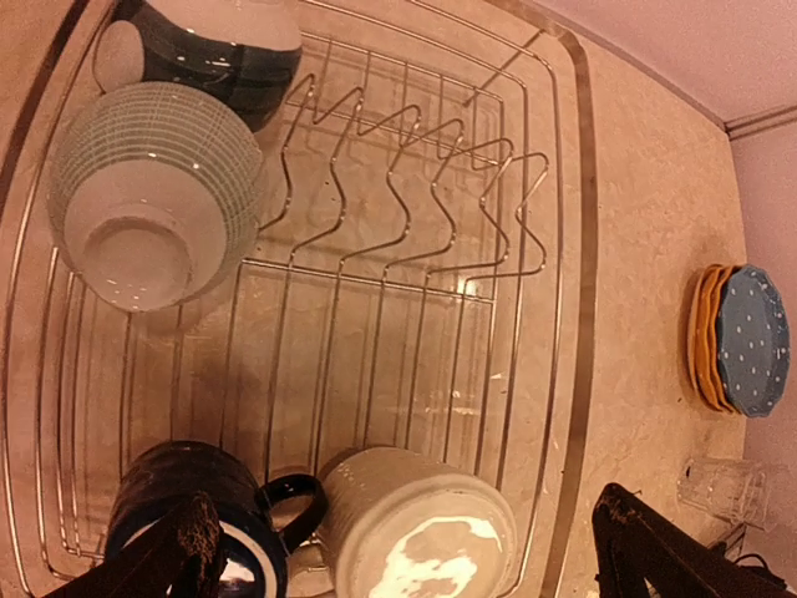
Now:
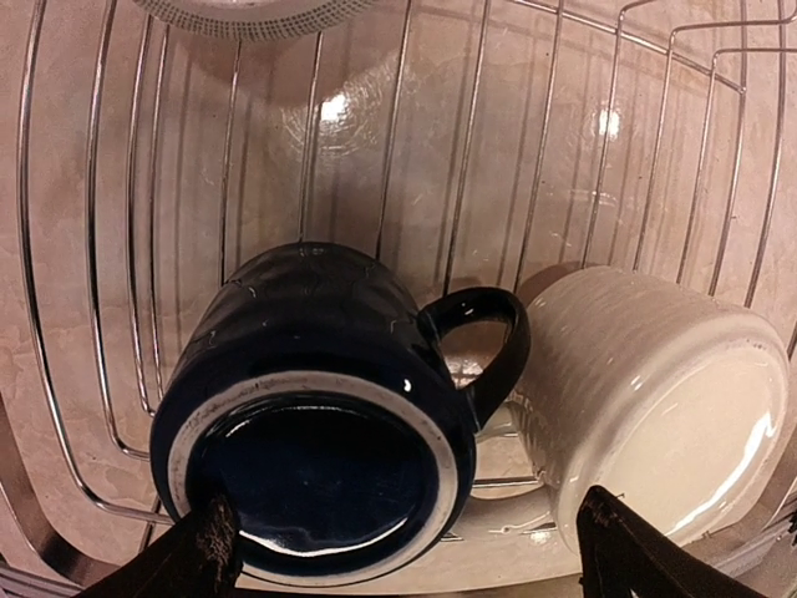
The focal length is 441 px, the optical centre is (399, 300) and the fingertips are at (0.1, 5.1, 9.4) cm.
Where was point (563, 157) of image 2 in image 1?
[351, 372]
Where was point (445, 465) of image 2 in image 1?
[267, 571]
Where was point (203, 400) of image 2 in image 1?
[132, 534]
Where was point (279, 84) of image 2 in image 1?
[156, 323]
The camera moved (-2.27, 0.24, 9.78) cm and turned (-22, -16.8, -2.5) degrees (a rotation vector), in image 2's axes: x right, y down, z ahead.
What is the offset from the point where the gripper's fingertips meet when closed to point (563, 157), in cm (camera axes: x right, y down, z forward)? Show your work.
Same point in image 1: (351, 372)
Lens distortion: too large to triangulate
Depth by eye ≈ 19.0 cm
Right of the camera ≈ 7.7 cm
Down from the camera ≈ -6.7 cm
From the fingertips = (right, down, depth) - fingertips = (7.7, -6.7, 19.0) - (0.1, 5.1, 9.4) = (7.6, -11.8, 9.6) cm
Is that point where the fingertips would close? no
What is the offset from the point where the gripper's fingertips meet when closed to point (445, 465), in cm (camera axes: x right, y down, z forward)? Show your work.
Same point in image 1: (267, 571)
Lens distortion: too large to triangulate
Depth by eye ≈ 9.5 cm
Right of the camera ≈ 1.0 cm
Down from the camera ≈ 3.7 cm
From the fingertips = (right, down, depth) - fingertips = (1.0, 3.7, 9.5) - (0.1, 5.1, 9.4) = (0.9, -1.4, 0.1) cm
Is that point where the fingertips would close? maybe
